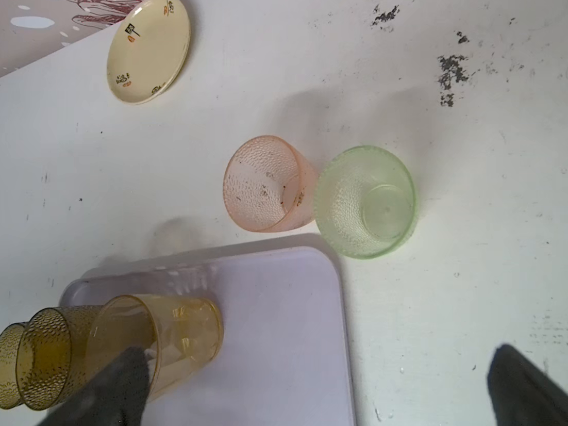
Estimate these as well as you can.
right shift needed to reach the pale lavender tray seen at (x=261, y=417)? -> no
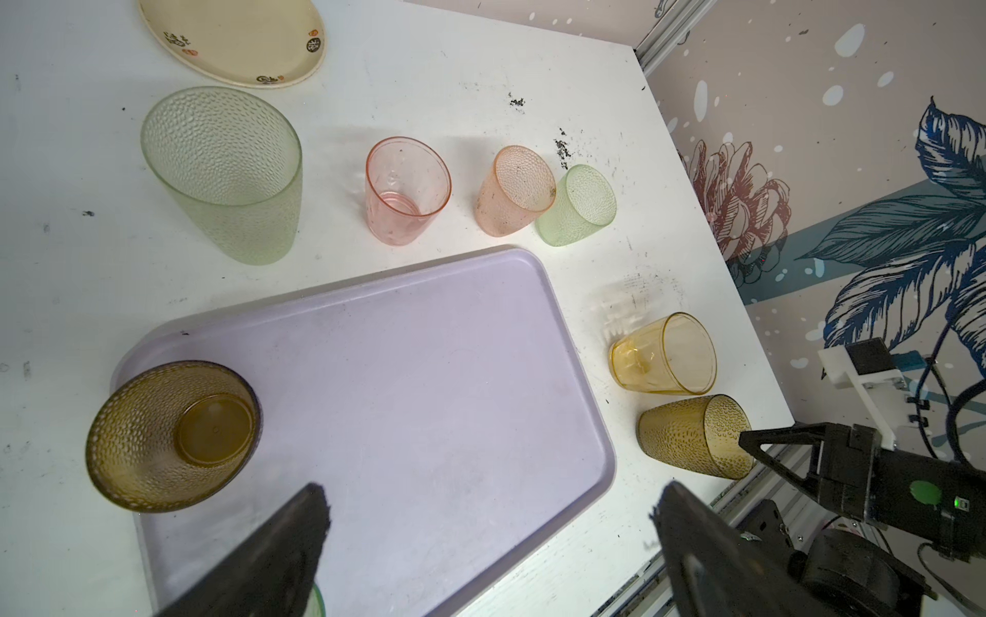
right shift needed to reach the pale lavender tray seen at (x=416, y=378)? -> no
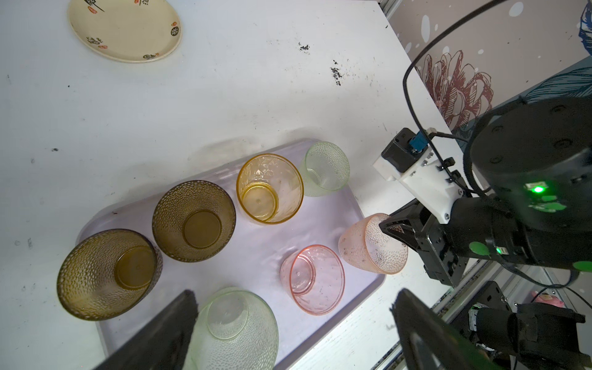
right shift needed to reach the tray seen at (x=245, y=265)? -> no
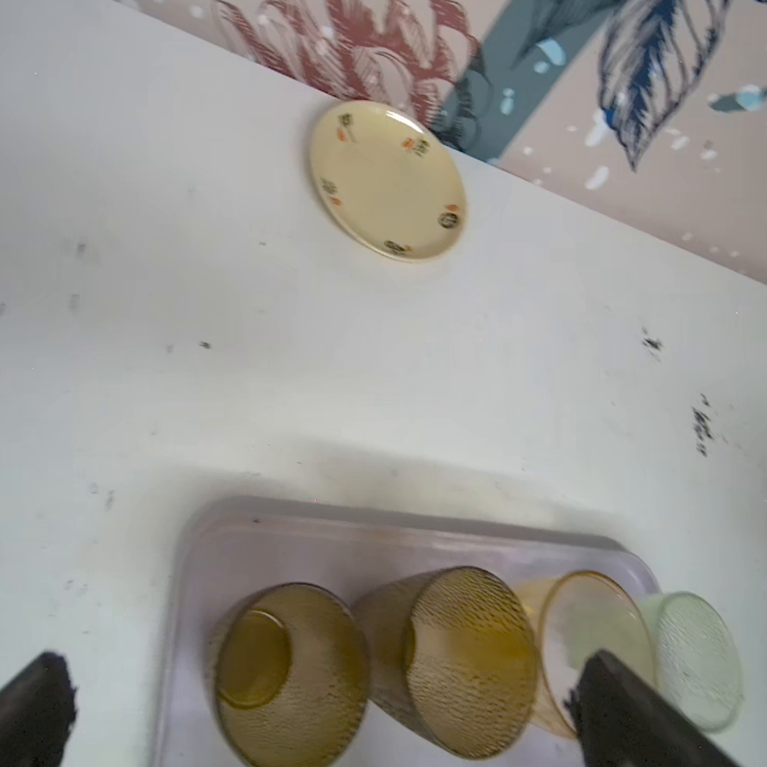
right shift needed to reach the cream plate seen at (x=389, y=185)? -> yes
